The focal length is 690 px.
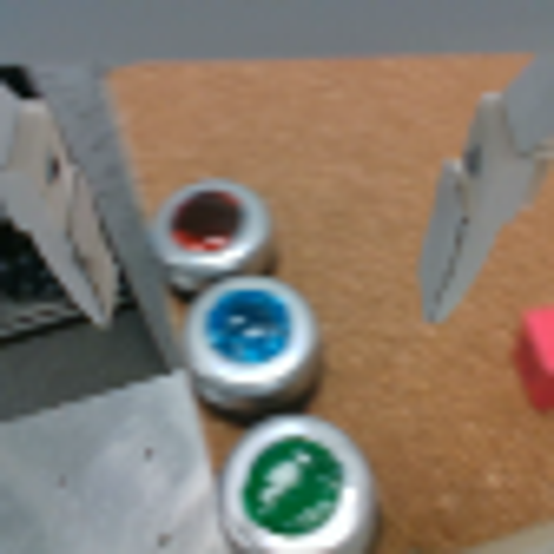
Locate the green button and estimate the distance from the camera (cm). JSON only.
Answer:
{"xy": [300, 484], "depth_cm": 28.9}

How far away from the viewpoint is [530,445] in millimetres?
327

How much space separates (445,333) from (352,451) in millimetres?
96

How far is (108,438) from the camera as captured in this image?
81.1 cm

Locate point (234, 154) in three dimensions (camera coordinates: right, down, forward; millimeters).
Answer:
(-33, -82, 461)

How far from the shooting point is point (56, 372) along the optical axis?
5.981 feet

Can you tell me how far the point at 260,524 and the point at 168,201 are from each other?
0.608 ft

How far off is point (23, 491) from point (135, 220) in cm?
66.5

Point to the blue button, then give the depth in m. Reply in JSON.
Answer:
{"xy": [253, 333], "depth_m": 0.330}

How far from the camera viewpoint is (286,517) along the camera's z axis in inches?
11.13

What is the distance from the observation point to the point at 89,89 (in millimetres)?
1111

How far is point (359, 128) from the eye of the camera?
46.4 cm

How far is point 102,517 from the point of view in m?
0.758

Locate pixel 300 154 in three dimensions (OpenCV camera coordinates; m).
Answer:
(0.011, -0.081, 0.455)

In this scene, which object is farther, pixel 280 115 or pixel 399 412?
pixel 280 115

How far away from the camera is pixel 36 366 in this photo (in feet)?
6.032

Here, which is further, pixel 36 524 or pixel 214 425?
pixel 36 524

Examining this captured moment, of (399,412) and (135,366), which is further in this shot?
(135,366)

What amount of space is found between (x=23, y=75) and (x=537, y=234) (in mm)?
1419

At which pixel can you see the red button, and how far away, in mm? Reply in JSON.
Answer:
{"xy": [220, 234], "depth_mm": 371}
